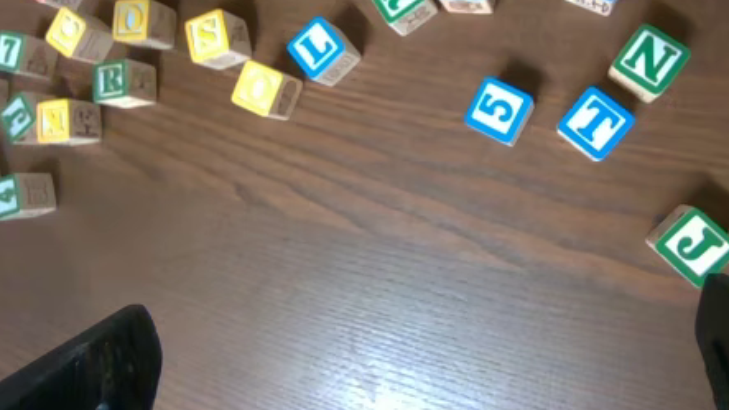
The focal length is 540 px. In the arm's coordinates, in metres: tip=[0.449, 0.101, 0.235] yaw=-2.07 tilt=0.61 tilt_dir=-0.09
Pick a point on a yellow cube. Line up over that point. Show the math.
Yellow cube: at (267, 91)
Spot straight below the gripper: (515, 243)
Offset right in the picture ≈ -0.154 m
Offset up in the picture ≈ 0.095 m
Picture right, in the arm's axes = (cos(yaw), sin(yaw)) = (cos(-2.07), sin(-2.07)) = (-0.479, -0.878)
Picture up, in the arm's axes = (-sin(yaw), cos(yaw)) = (0.878, -0.479)
Move = offset right × picture right + offset up × picture up = -0.154 × (-0.479, -0.878) + 0.095 × (0.878, -0.479) = (0.157, 0.090) m
Goal = tip + move = (0.449, 0.101) + (0.157, 0.090) = (0.606, 0.191) m
Length of the move = √(0.157² + 0.090²) = 0.181 m
Lined up already (within 0.02 m)? 0.181 ≥ 0.02, so no
